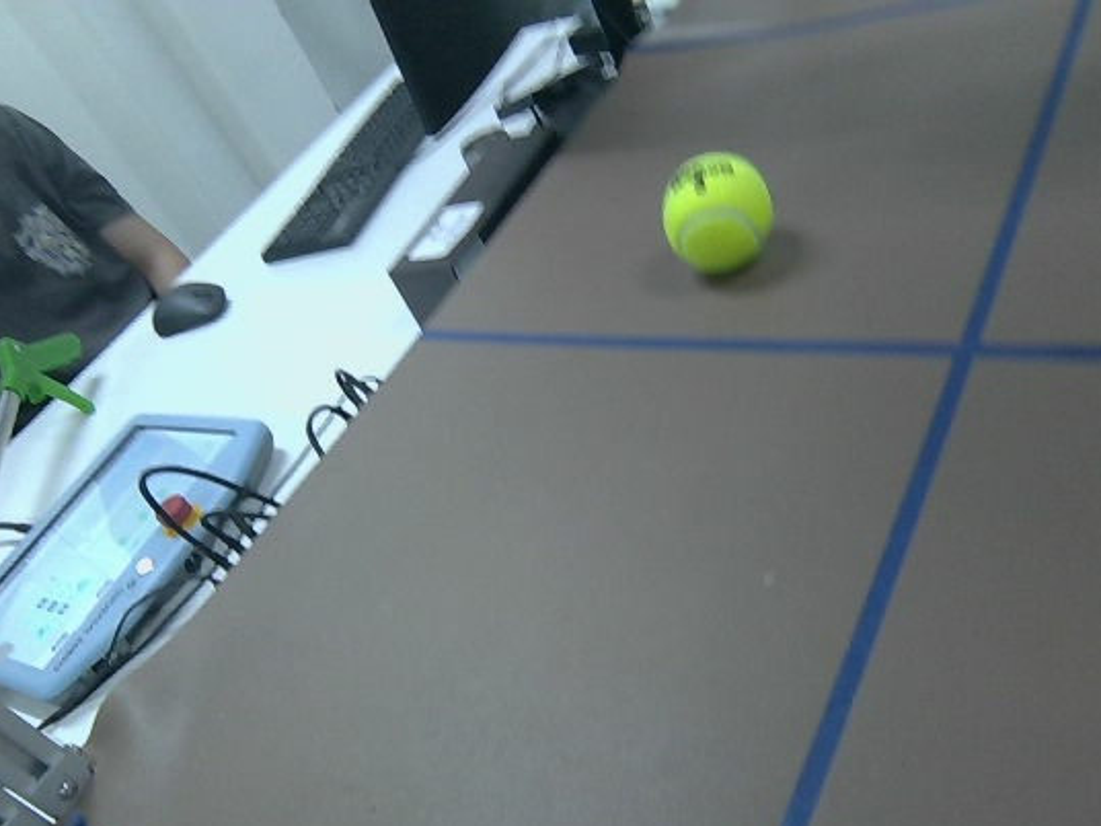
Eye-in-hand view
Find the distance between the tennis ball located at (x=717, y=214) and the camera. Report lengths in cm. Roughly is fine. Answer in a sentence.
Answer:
The distance between the lens and the tennis ball located at (x=717, y=214) is 59 centimetres.
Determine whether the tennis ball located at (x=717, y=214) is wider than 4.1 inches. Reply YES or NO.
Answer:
NO
